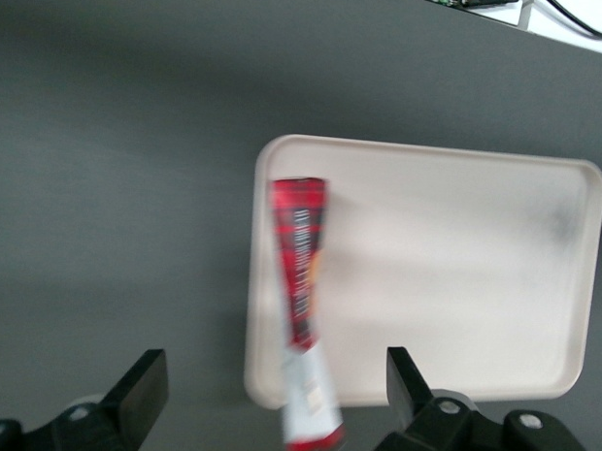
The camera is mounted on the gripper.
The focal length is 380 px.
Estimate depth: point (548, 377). 0.424 m.
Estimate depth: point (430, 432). 0.091 m.
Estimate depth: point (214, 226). 0.353 m.
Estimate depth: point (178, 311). 0.354 m.
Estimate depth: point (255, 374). 0.369 m.
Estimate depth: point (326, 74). 0.356 m.
